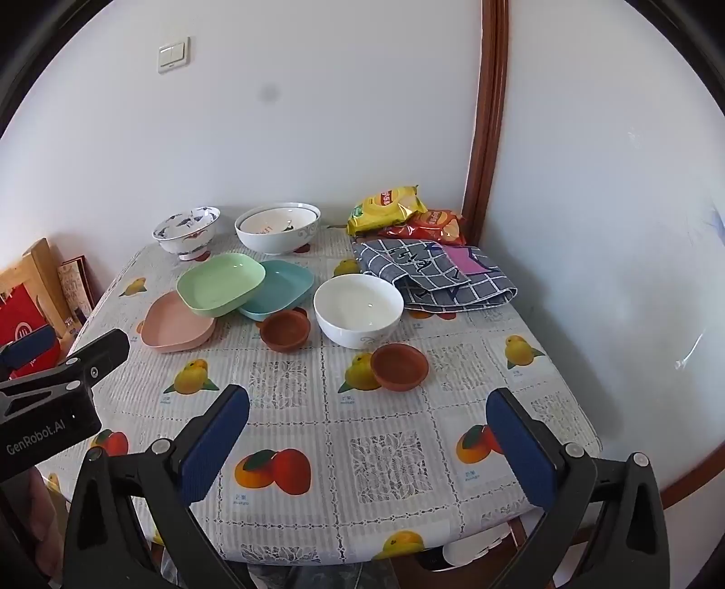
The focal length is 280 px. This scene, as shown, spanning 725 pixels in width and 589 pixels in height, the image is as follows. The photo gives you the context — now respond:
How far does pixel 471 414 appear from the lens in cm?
31.5

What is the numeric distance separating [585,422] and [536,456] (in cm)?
36.6

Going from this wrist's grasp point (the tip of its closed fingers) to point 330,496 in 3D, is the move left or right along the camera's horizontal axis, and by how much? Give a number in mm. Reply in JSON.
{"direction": "left", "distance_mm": 39}

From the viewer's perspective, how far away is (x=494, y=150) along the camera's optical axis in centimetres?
60.8

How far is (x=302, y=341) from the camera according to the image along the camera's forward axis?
36.2cm

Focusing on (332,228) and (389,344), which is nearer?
(389,344)

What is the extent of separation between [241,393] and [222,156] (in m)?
0.696

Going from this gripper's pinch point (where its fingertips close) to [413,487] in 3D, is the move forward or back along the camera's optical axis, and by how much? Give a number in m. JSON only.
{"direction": "forward", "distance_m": 0.116}

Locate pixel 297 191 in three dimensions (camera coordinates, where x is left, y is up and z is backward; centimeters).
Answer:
(18.3, 30.5, -66.2)

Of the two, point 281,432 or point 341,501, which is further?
point 281,432

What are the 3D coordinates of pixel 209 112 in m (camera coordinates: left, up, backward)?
(0.391, 0.483, -0.474)

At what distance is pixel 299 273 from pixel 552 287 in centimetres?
52.7

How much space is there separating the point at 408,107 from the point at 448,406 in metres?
0.678

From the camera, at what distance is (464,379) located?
14.03 inches

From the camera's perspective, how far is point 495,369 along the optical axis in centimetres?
37.0

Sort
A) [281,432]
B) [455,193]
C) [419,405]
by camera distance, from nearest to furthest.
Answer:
[281,432] < [419,405] < [455,193]

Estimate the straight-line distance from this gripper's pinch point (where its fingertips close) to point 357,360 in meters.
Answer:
0.250

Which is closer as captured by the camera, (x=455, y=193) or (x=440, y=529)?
(x=440, y=529)

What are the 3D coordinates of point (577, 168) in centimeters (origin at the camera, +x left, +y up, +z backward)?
(-41.1, 27.6, -38.1)

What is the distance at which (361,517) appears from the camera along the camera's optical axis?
21.8cm

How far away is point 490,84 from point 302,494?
905mm

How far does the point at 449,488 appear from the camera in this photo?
243 mm

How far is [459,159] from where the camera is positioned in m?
0.677

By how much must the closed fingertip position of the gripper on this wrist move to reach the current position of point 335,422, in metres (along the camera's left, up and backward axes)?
(0.038, -0.093, -0.171)

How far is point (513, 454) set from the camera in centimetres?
8.2

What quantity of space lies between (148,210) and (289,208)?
1.422ft

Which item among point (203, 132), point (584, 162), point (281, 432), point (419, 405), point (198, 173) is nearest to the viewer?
point (281, 432)
